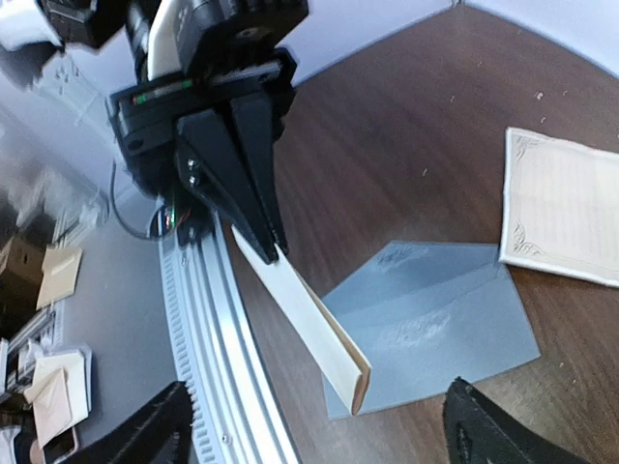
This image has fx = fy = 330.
Gripper tips nearest to the letter at 309,319 or the envelope at 440,324?
the letter
